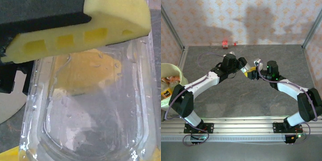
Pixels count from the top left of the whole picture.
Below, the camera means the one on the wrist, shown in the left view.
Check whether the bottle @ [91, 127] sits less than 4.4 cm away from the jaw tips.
yes
